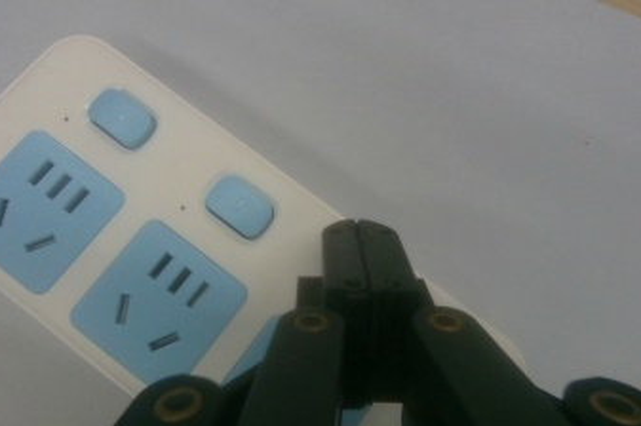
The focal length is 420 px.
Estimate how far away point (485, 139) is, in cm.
15.4
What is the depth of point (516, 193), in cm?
15.1
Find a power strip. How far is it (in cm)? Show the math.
Location: (101, 202)
Edges: (42, 322), (205, 118)
Size in pixels = √((205 − 42)² + (322 − 118)²) = 261 px
Actual size ≈ 6.8 cm
Depth = focal length × actual size ÷ size in pixels = 420 × 6.8 ÷ 261 = 10.9 cm
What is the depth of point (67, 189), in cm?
11.1
